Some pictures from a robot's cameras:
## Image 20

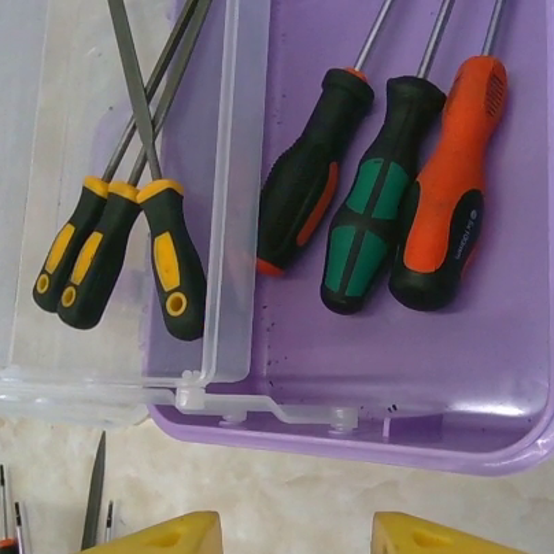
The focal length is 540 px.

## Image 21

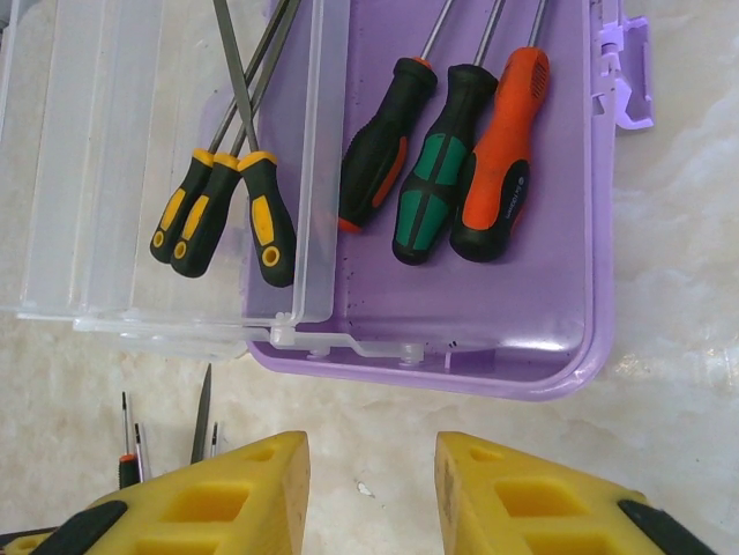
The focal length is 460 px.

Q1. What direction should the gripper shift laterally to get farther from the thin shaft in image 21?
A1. Left.

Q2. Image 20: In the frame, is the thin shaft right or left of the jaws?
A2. Right.

